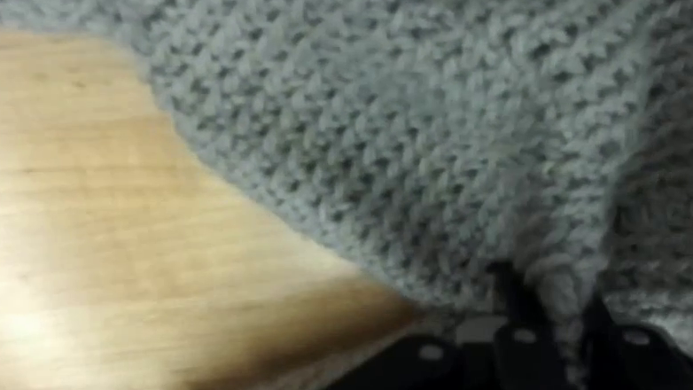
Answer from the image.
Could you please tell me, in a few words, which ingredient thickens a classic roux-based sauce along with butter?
Plain wheat flour
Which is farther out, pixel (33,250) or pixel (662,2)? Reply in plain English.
The more distant is pixel (33,250).
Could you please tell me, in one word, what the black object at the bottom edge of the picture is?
Gripper
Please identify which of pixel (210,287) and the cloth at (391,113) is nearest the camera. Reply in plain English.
The cloth at (391,113), by the look of it.
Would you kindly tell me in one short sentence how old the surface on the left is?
I'm sorry, but I can't tell its age from the photo.
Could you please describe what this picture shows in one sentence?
A grey knitted cloth lies on a pale wooden surface, with part of it bunched up at the bottom of the slightly blurry picture.
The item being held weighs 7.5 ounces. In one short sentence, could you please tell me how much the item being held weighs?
It weighs 7.5 ounces.
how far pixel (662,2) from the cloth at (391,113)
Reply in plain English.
Straight line: 6.6 centimetres.
